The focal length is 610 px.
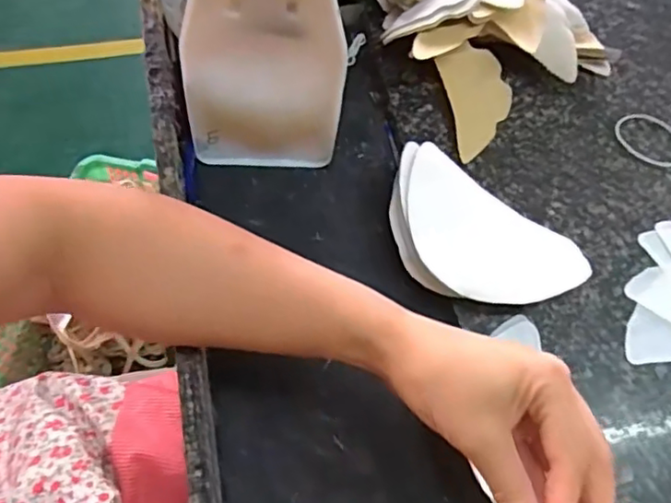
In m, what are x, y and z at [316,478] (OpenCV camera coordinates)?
(-0.013, 0.154, 0.419)

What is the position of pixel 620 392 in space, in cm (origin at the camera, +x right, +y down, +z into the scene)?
(19.6, 9.7, 44.2)

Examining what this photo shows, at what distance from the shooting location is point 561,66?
51.3cm

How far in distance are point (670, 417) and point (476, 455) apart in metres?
0.221

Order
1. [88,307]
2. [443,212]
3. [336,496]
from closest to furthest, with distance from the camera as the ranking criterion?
[88,307], [336,496], [443,212]

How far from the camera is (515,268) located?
1.446ft

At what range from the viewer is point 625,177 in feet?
1.687

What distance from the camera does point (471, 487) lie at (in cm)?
41.7

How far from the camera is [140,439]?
45.0 centimetres

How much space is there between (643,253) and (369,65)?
0.273 metres

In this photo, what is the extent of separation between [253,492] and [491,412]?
7.72 inches

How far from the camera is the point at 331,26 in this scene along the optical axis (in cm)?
39.0

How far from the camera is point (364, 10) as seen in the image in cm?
55.4

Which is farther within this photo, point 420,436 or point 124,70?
point 124,70

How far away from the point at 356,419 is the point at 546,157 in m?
0.265

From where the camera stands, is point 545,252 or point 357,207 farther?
point 357,207

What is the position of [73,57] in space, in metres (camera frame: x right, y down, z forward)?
(-0.603, -0.446, 1.357)

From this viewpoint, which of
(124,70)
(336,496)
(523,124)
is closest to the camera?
(336,496)

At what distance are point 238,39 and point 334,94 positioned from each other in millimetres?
88

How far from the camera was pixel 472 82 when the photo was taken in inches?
20.49

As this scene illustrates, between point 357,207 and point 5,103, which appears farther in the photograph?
point 5,103

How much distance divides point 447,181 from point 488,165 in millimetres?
56

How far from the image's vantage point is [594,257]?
483mm
